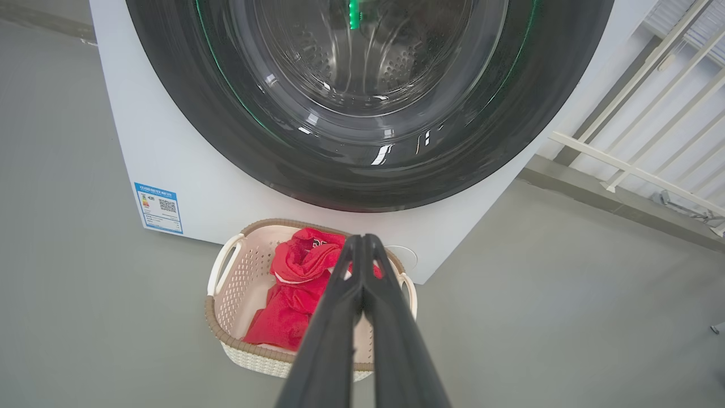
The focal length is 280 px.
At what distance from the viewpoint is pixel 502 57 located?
0.301m

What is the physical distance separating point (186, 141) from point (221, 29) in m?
0.177

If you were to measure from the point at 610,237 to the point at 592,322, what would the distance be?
0.562 meters

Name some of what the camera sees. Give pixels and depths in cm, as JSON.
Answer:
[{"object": "white railing", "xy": [650, 143], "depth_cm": 126.7}, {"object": "cream basket", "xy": [233, 294], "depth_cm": 42.8}, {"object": "washing machine", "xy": [170, 148], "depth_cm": 40.9}]

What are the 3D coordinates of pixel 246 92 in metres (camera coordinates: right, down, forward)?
(-0.144, -0.129, 0.339)

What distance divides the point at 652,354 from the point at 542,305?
1.150 feet

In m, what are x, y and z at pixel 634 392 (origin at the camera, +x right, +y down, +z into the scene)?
(0.638, 0.462, 0.601)

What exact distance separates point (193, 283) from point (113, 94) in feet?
1.079

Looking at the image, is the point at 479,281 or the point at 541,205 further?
the point at 541,205

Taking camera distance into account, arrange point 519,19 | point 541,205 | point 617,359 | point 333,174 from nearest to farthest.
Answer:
point 519,19
point 333,174
point 617,359
point 541,205

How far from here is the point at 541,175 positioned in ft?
4.215

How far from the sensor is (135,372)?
1.236ft

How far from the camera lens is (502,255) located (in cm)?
83.5

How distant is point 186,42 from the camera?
0.955 feet

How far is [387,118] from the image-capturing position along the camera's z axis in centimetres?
40.2

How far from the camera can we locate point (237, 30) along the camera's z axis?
0.318 m

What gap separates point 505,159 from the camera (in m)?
0.363

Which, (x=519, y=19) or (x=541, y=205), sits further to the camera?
(x=541, y=205)
